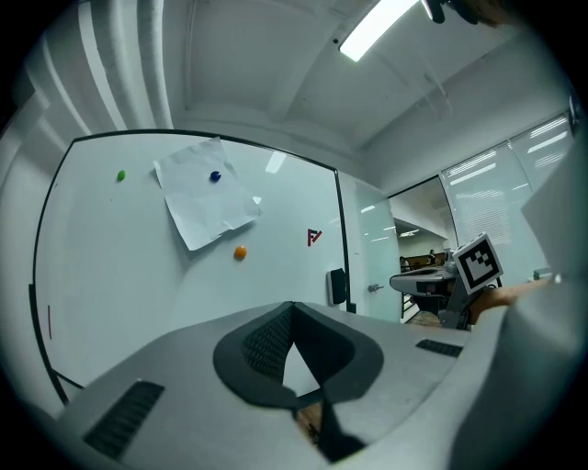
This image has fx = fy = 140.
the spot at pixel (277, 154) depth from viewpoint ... 46.6 cm
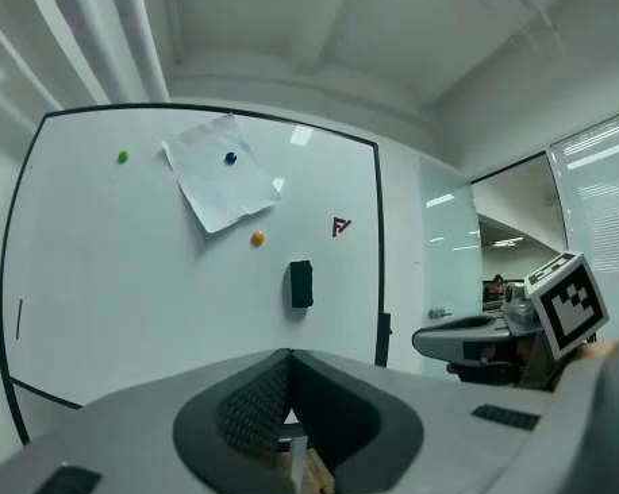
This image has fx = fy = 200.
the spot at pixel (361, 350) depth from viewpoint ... 55.0 cm
